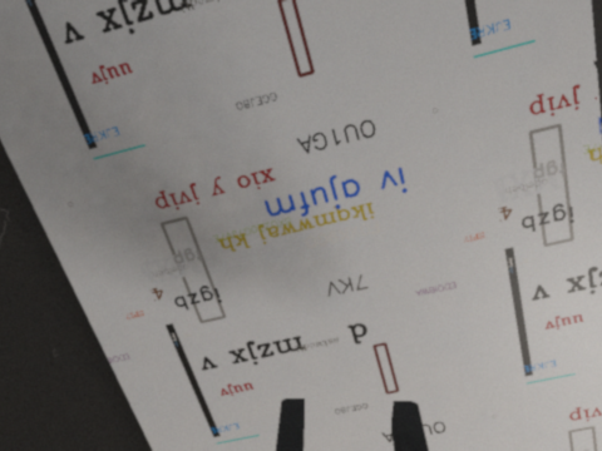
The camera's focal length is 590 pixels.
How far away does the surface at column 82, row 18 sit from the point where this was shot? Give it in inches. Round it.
roughly 6 inches
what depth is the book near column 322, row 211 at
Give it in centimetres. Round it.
roughly 17 centimetres
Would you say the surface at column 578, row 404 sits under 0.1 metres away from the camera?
no
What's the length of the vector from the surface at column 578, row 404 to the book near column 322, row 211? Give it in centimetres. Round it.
roughly 11 centimetres
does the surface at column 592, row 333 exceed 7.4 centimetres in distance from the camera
yes
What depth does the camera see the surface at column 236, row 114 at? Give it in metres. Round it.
roughly 0.16 metres
